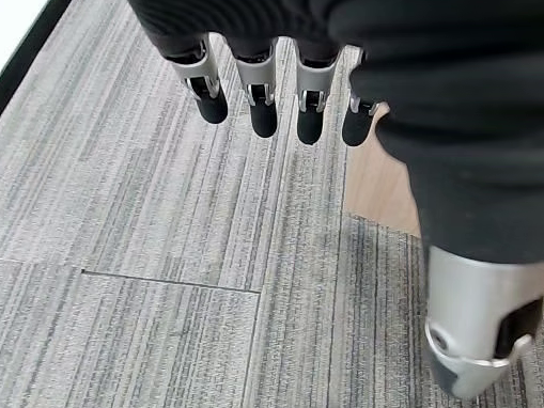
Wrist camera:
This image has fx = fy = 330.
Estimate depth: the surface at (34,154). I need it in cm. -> 70.6 cm
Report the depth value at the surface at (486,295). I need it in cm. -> 5.8 cm
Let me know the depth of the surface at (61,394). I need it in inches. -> 19.0 in
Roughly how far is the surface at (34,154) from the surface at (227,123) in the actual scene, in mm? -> 396 mm
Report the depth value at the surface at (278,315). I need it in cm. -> 48.9 cm
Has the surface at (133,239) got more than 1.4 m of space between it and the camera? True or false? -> false
